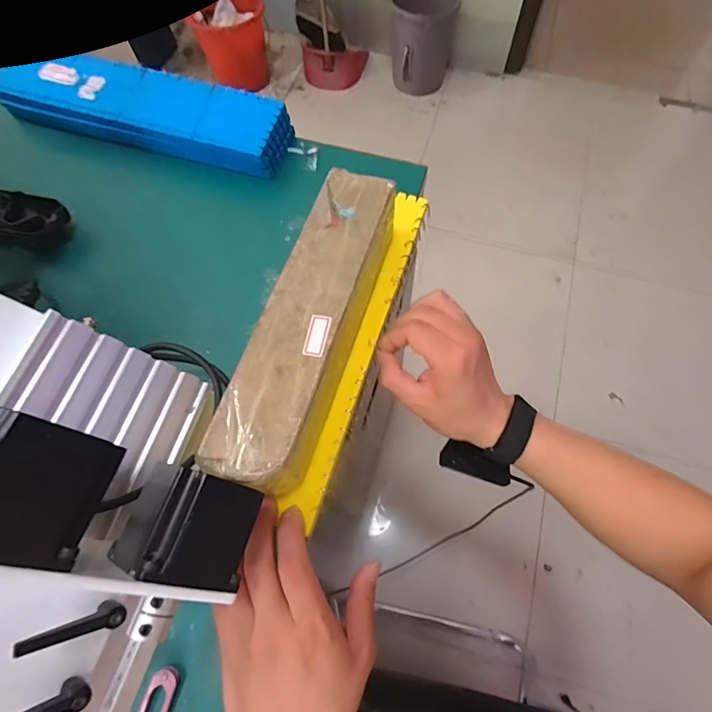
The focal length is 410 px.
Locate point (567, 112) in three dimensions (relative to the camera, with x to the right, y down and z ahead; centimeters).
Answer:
(76.5, -86.4, 147.2)

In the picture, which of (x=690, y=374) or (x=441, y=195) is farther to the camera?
(x=441, y=195)

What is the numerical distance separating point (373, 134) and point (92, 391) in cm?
173.5

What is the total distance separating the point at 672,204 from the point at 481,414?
1.35 m

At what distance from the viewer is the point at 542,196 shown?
1365 millimetres

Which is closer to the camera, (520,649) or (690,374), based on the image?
(520,649)

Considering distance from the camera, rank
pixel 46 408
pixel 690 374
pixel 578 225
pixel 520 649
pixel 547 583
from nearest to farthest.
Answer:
pixel 46 408 → pixel 520 649 → pixel 547 583 → pixel 690 374 → pixel 578 225

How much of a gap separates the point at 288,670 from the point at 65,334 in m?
0.26

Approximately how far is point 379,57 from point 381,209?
5.446 ft

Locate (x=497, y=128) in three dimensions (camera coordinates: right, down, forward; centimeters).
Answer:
(52.9, -82.9, 153.1)

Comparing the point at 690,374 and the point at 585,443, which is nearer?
the point at 585,443

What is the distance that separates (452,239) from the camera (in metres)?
1.50

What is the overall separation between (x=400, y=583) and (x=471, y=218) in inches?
46.14

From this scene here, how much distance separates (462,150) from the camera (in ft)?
4.94

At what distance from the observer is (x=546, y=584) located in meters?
0.93

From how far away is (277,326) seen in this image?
1.009 feet

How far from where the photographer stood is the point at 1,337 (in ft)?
0.91

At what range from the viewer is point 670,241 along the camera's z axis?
3.850 ft

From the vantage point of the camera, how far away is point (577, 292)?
1230 millimetres

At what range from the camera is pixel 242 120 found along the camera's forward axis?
1.624ft

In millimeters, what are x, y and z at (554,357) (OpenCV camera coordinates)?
(706, 8, 1390)

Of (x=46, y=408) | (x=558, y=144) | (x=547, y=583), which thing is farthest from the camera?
(x=558, y=144)

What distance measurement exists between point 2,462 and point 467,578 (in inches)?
37.63
